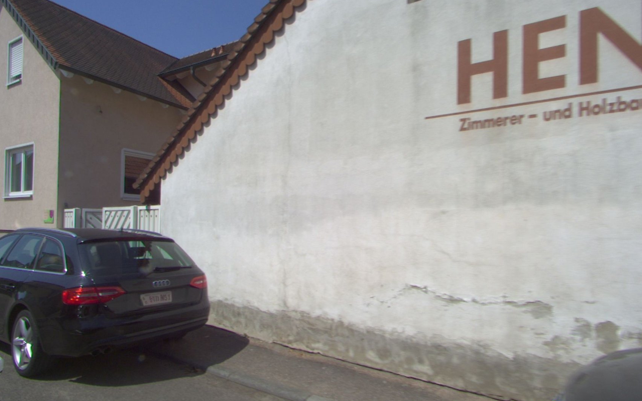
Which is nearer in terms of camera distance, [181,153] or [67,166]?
[181,153]

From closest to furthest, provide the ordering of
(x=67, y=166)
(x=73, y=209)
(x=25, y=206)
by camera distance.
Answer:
1. (x=73, y=209)
2. (x=67, y=166)
3. (x=25, y=206)

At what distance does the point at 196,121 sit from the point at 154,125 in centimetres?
689

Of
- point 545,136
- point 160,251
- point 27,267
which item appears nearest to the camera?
point 545,136

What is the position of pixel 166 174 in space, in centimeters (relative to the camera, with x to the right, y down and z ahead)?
(-259, -41, 633)

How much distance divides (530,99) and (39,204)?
1154cm

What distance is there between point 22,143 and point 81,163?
7.64 ft

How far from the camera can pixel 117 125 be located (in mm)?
10787

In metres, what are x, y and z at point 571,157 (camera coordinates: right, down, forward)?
(2.04, -0.33, 2.98)

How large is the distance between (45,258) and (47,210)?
22.9ft

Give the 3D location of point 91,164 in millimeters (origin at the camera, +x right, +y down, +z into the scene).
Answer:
(-6150, -922, 10210)

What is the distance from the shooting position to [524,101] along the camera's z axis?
320 cm

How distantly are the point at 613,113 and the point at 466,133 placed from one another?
110 cm

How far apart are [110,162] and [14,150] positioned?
10.5 feet

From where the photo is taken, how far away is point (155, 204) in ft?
22.9

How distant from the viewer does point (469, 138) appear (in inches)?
136

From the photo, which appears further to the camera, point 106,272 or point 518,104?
point 106,272

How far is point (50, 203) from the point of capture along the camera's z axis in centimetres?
976

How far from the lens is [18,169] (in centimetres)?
1144

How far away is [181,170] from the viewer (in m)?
6.13

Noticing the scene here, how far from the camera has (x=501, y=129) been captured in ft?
10.9

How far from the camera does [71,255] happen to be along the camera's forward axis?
3731 millimetres

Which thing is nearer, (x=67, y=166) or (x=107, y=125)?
(x=67, y=166)
